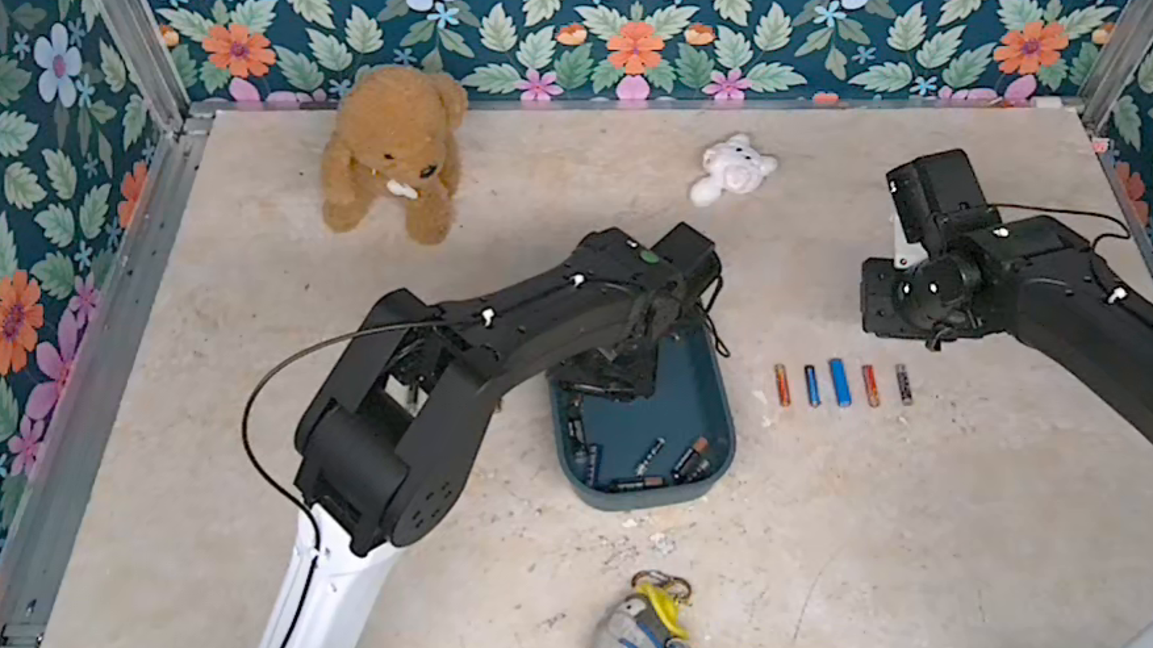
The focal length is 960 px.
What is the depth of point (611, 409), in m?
0.952
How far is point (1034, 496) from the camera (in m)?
0.922
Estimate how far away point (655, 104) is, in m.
1.261
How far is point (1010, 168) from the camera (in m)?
1.201
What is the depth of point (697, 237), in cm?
83.2
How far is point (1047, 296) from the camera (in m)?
0.603
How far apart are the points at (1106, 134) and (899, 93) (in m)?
0.271
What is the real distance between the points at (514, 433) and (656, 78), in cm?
50.6
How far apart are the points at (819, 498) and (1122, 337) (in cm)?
42.3
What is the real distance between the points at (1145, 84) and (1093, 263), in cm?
68.0
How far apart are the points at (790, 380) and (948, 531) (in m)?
0.199
